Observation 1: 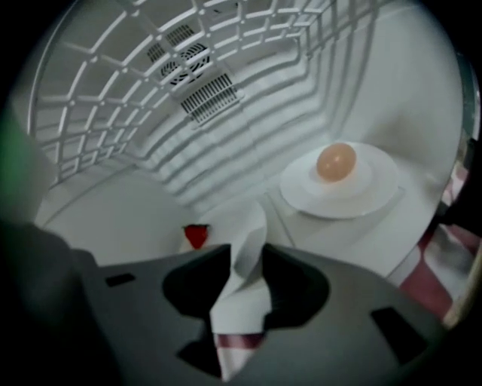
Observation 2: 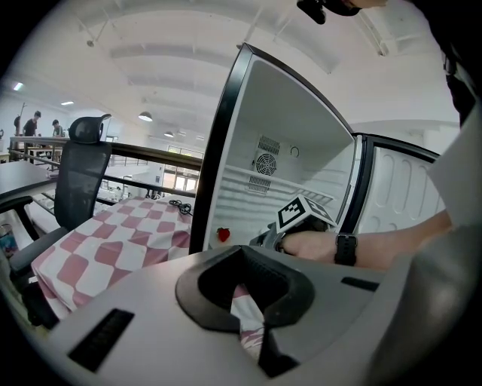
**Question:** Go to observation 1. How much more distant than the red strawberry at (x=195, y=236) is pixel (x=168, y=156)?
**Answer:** About 2.8 cm.

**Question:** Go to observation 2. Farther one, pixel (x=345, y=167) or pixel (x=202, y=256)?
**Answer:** Pixel (x=345, y=167).

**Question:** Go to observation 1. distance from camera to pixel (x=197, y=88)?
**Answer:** About 13.4 cm.

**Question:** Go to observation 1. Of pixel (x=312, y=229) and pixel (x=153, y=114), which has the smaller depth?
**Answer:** Pixel (x=312, y=229).

